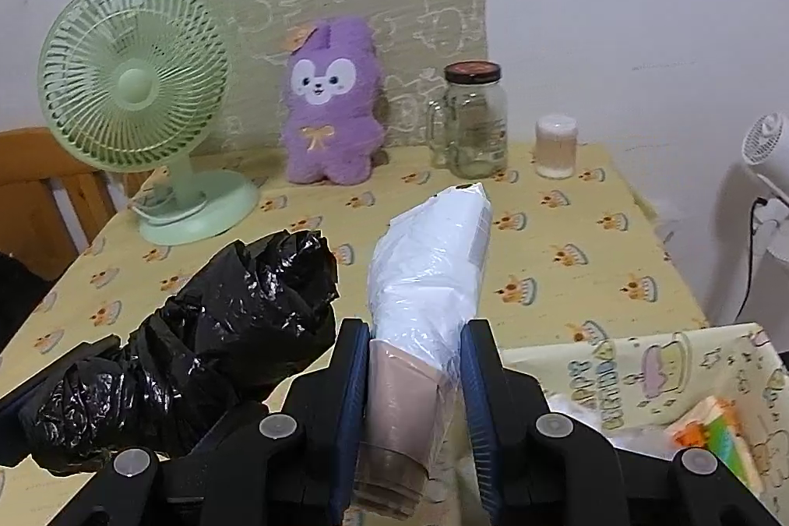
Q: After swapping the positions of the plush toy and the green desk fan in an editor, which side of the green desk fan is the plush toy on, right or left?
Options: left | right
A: left
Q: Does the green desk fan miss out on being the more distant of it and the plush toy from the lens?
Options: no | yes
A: yes
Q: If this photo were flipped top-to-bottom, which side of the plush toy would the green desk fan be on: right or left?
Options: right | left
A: left
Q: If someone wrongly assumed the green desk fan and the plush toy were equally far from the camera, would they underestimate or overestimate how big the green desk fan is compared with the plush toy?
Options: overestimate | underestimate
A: overestimate
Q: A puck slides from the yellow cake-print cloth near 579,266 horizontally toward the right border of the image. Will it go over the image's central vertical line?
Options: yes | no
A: no
